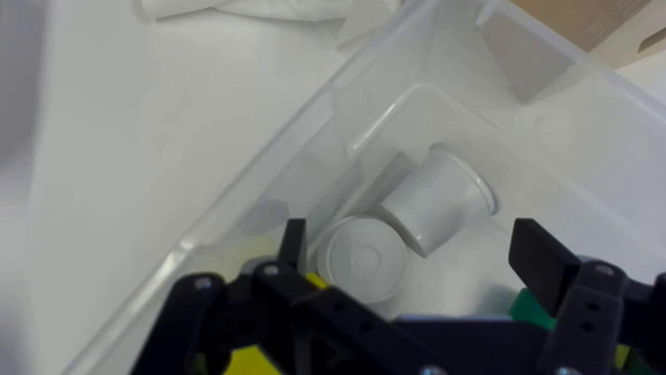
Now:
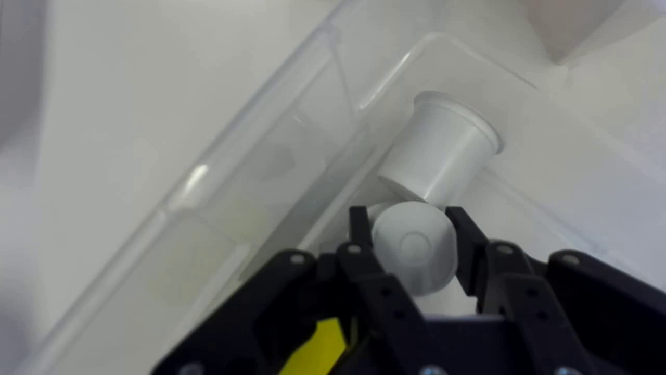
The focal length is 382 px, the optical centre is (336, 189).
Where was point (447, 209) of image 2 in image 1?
moved
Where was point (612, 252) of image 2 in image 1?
hidden
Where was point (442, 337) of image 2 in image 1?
on the gripper
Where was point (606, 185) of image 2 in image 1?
[570, 222]
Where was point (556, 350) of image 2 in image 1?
on the gripper
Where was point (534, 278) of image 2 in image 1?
on the gripper
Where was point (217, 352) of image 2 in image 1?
on the gripper
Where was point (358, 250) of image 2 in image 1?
on the gripper
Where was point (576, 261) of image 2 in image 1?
on the gripper
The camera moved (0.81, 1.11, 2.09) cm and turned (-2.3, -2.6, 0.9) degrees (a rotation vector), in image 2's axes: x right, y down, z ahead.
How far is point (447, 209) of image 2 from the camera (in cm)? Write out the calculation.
Same point in image 1: it moved, so can't triangulate
Depth ≈ 16.5 cm
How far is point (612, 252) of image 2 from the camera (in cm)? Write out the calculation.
Same point in image 1: hidden, so can't triangulate
Depth ≈ 20.5 cm
